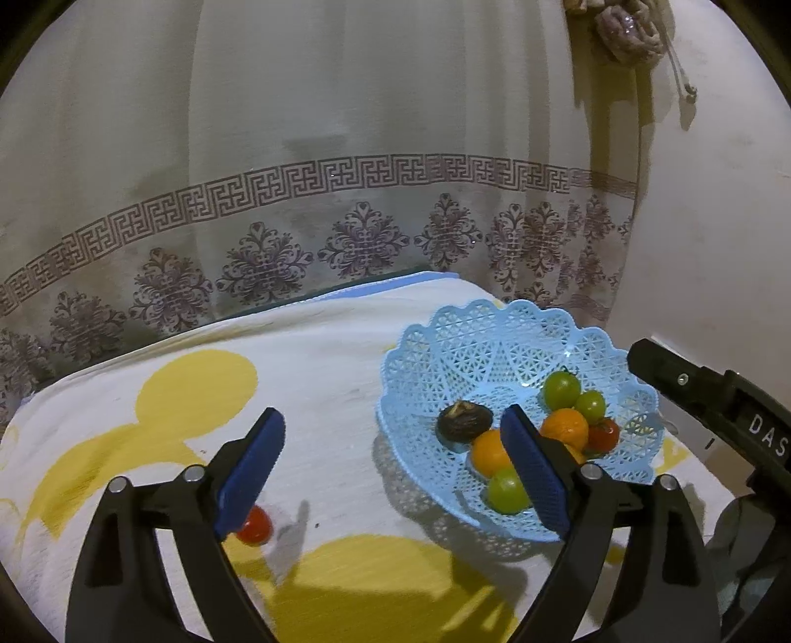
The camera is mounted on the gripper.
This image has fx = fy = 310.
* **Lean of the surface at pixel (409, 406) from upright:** 36 degrees
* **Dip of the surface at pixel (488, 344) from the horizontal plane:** 46 degrees
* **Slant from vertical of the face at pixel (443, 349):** 37 degrees
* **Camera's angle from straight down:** 54 degrees
